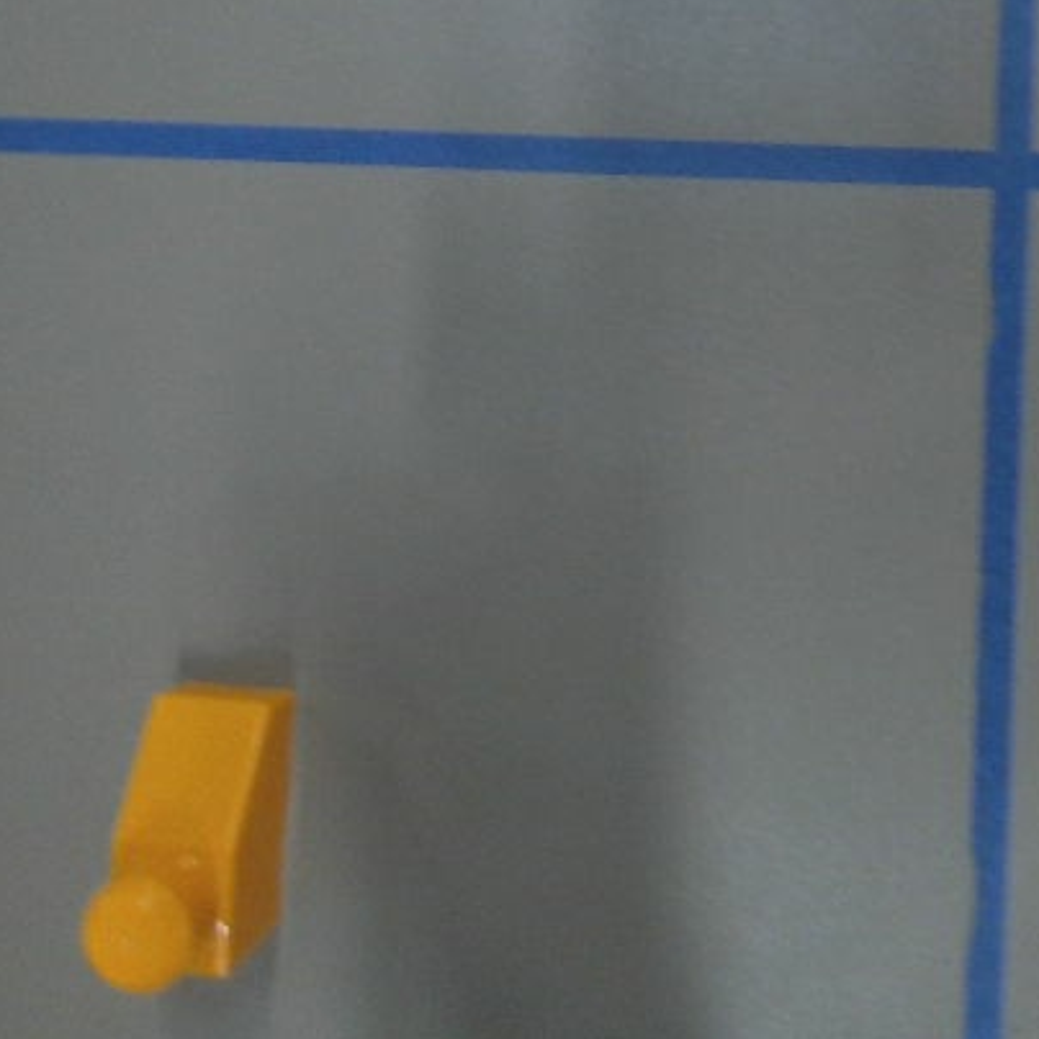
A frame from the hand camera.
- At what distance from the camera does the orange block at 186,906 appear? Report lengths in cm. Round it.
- Approximately 29 centimetres.
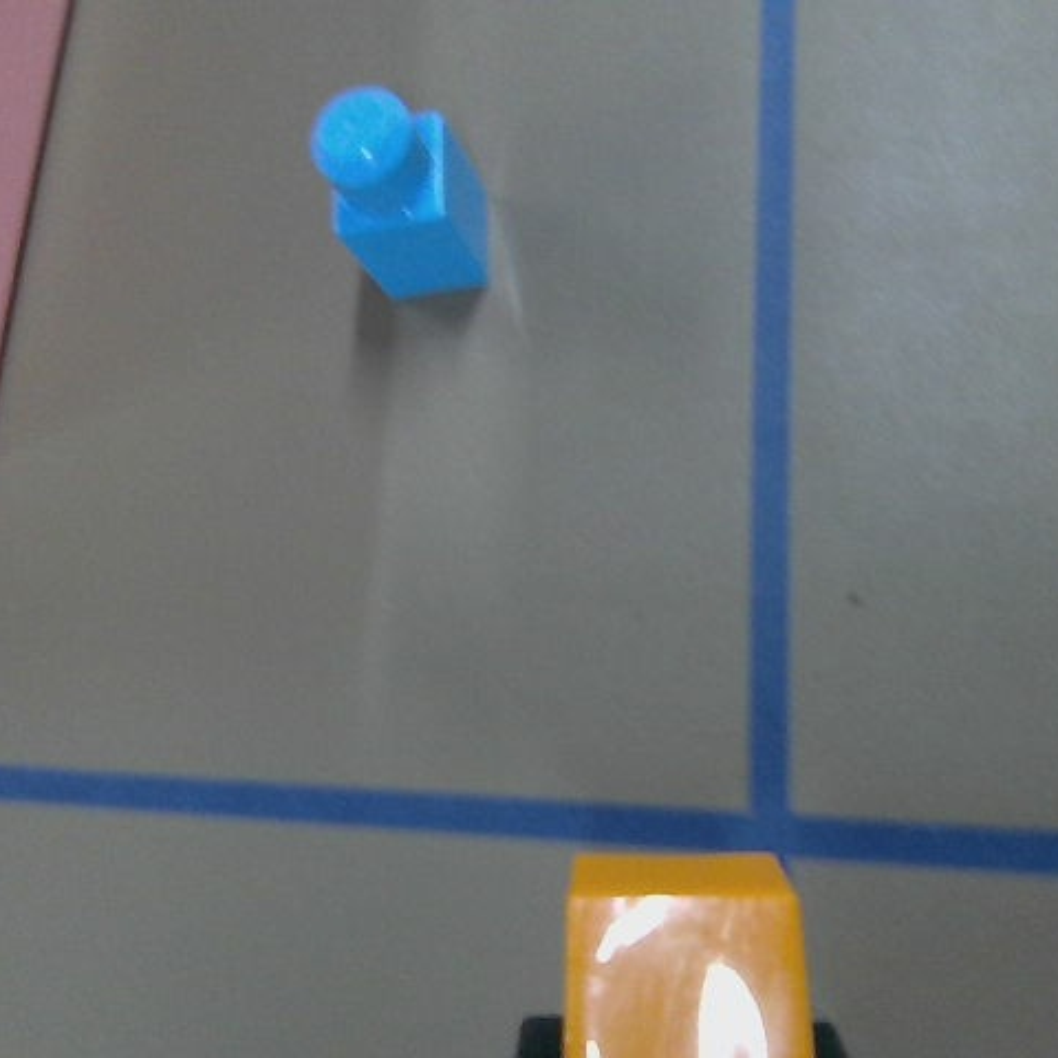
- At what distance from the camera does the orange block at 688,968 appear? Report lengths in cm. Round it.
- Approximately 14 centimetres.
